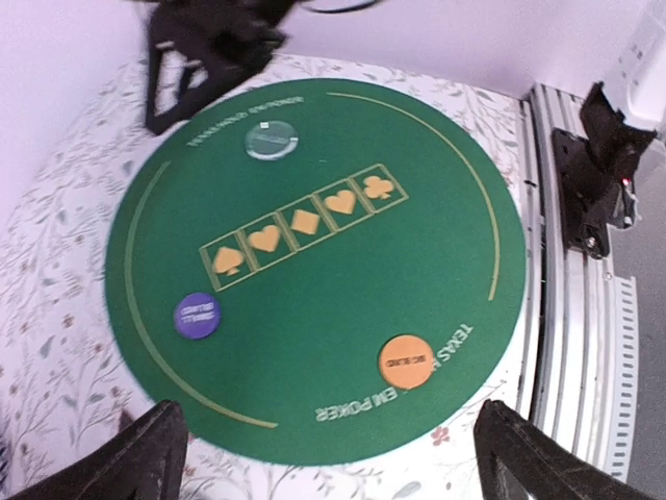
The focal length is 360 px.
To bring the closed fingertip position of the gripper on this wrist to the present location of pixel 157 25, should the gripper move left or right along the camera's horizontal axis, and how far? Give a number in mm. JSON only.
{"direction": "left", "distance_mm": 97}

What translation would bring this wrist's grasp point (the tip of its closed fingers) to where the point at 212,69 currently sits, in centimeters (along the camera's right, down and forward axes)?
(-6.4, -14.7, 7.6)

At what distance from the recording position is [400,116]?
0.441 meters

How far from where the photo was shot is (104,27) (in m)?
0.468

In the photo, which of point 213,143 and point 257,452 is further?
point 213,143

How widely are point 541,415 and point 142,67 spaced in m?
0.787

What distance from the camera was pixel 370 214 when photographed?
1.226 ft

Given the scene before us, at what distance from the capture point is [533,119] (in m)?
0.469

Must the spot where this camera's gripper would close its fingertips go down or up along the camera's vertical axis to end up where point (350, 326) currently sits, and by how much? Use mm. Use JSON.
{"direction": "down", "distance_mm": 23}

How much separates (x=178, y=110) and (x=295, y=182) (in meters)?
0.211

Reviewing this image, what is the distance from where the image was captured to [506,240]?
35.5 centimetres

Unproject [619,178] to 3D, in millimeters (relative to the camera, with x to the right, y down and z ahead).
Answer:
(307, -71, 286)

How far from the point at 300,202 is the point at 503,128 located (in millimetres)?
301

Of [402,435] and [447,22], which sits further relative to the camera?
[447,22]

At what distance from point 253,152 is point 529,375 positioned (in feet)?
1.307

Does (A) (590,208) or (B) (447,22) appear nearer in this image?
(A) (590,208)

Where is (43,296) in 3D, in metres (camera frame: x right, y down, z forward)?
(-0.360, 0.064, 0.342)

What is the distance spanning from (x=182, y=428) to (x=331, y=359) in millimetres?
225

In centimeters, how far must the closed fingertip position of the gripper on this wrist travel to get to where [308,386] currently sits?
21.8

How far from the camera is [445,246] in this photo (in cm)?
35.5

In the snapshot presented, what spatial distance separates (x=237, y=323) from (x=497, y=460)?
0.281 meters

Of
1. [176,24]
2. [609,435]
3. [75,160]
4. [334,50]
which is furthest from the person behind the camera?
[334,50]

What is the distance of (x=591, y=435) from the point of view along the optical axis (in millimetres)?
255

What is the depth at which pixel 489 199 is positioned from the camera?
37.9 cm

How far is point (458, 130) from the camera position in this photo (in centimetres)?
43.0

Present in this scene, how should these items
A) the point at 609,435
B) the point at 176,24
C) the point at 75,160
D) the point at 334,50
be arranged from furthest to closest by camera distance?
1. the point at 334,50
2. the point at 75,160
3. the point at 609,435
4. the point at 176,24

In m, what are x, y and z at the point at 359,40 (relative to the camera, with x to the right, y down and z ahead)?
(0.048, -0.331, 0.508)
